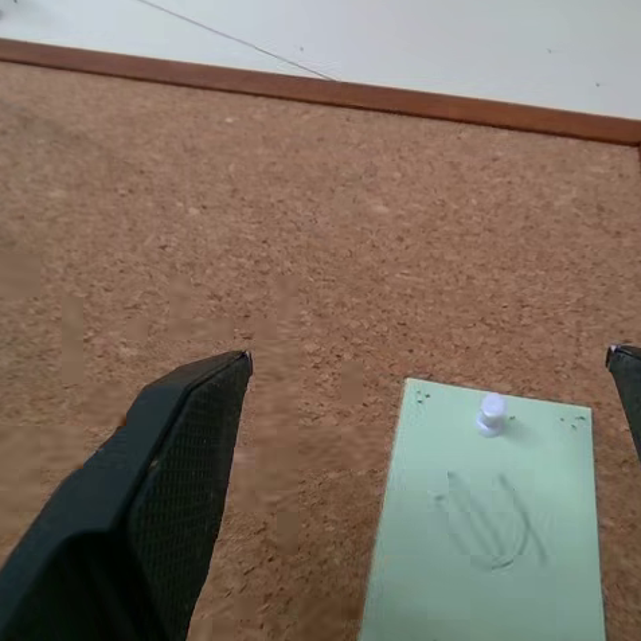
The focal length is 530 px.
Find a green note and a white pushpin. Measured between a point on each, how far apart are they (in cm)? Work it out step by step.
Green note: pixel (489, 540), depth ≈ 12.1 cm
White pushpin: pixel (492, 414), depth ≈ 13.4 cm
Offset across the image ≈ 2.7 cm
Depth offset = 13.4 − 12.1 = 1.3 cm
Distance = √(offset across the image² + depth offset²) = √(2.7² + 1.3²) = 3.0 cm
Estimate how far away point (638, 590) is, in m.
0.115
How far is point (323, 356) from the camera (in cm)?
15.1
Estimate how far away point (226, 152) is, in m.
0.209
